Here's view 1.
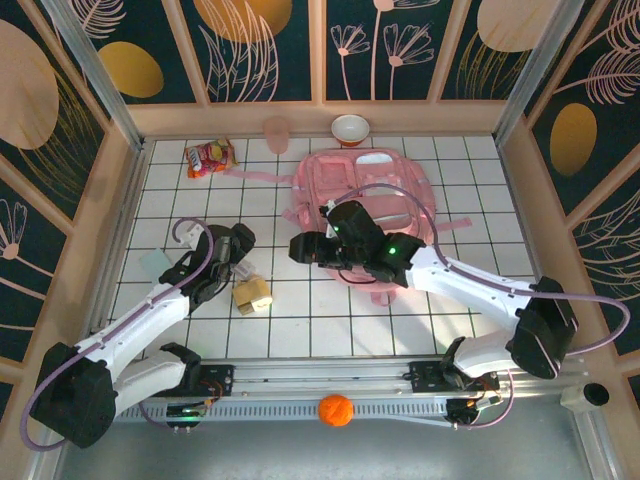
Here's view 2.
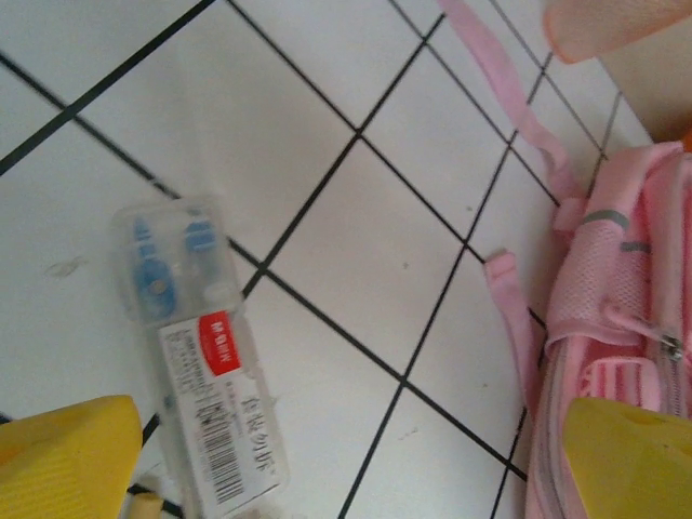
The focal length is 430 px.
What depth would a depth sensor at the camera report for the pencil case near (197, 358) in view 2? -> 16.1cm
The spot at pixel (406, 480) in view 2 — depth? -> 22.4cm
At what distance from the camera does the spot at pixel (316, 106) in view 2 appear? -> 23.2cm
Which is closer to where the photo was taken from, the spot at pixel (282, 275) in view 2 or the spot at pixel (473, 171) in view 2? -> the spot at pixel (282, 275) in view 2
